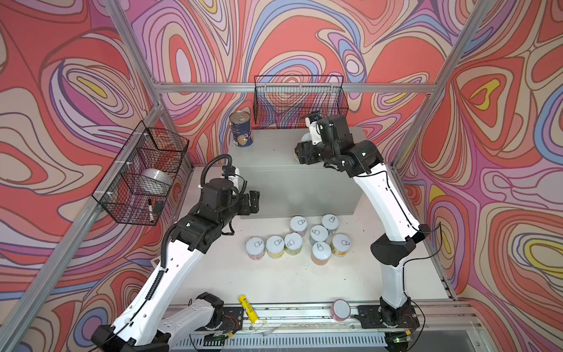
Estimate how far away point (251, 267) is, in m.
0.870
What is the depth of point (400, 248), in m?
0.478
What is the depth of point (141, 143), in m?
0.792
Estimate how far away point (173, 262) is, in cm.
42.5
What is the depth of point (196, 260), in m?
0.454
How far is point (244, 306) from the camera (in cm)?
76.1
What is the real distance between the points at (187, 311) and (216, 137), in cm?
82.1
